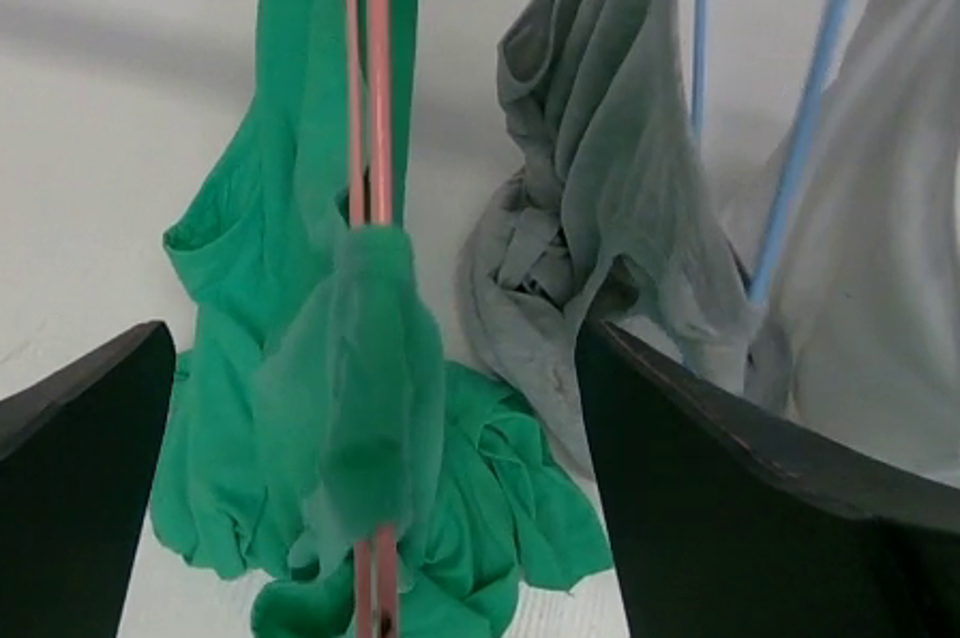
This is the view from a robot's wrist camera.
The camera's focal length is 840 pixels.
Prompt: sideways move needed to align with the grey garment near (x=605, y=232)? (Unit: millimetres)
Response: Right: 112 mm.

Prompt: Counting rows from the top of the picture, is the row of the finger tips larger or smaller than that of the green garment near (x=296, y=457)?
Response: Smaller.

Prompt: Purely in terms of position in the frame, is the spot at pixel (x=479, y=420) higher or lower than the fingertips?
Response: Lower.

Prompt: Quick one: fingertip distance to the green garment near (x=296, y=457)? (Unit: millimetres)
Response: 268 mm.

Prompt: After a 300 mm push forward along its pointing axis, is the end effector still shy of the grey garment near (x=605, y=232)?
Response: No.

